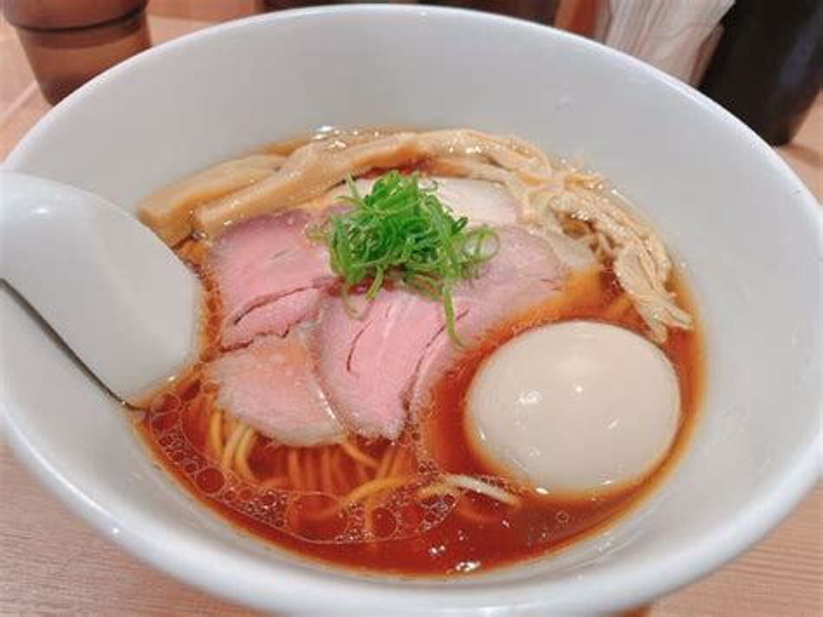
**Can the hand, opened 2 cm, get around the soft-boiled egg at pixel (575, 407)? (Y/N)**
N

**How wide does the hand have to open to take the green onion garnish at pixel (405, 242)? Report lengths in centimetres. Digits only.**
4.1

